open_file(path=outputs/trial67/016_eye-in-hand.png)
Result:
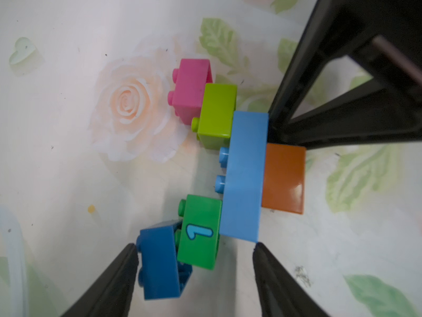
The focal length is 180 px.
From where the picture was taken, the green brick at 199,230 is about 9.4 centimetres away.
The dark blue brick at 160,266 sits 9.4 centimetres from the camera.
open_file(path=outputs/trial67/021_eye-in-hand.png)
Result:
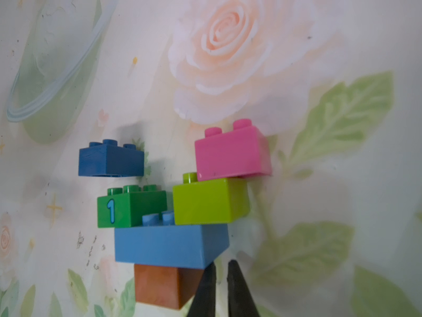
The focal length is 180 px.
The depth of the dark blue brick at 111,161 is 12.8 centimetres.
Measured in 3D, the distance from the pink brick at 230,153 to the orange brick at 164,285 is 7.2 centimetres.
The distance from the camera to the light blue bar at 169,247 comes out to 9.0 centimetres.
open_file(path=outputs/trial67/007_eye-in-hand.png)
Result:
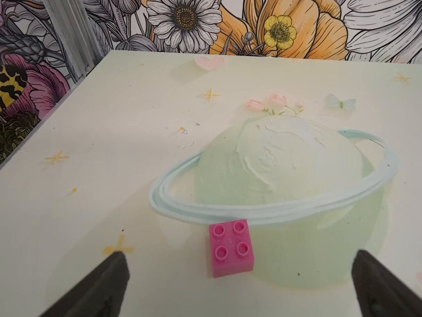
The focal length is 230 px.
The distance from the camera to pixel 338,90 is 33.4 centimetres.
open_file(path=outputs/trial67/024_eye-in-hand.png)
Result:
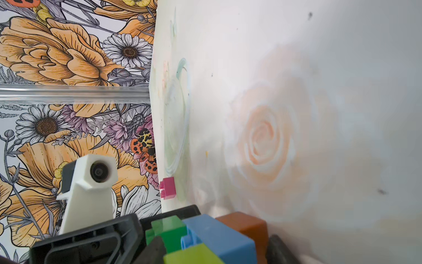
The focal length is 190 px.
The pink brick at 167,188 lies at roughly 33.8 centimetres from the camera.
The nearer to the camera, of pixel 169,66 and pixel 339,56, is pixel 339,56.
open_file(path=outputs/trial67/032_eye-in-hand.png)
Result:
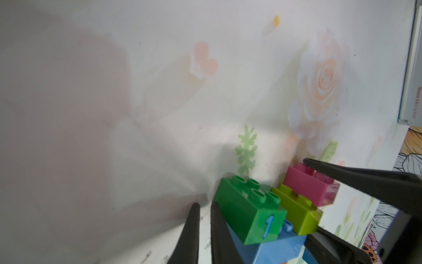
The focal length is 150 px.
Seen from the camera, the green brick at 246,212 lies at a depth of 8.5 centimetres.
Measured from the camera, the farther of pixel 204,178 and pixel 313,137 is pixel 313,137.
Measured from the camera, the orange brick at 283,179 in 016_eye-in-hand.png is 9.5 centimetres away.
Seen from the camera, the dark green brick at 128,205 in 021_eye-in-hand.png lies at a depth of 10.9 centimetres.
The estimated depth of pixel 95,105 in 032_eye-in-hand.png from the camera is 6.0 centimetres.
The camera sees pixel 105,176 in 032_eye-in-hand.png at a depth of 6.8 centimetres.
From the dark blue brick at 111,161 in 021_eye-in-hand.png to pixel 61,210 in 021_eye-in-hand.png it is 12.7 centimetres.
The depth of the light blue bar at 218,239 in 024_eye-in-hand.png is 9.1 centimetres.
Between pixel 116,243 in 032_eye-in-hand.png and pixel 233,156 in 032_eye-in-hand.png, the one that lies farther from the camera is pixel 233,156 in 032_eye-in-hand.png.
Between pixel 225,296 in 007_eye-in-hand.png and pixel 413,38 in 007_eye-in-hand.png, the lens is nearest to pixel 225,296 in 007_eye-in-hand.png.
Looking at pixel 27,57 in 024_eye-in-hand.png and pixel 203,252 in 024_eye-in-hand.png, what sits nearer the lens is pixel 203,252 in 024_eye-in-hand.png.
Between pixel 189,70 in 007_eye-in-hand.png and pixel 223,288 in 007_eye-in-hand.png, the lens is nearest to pixel 223,288 in 007_eye-in-hand.png.
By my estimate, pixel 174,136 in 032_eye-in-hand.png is 8.0 centimetres from the camera.
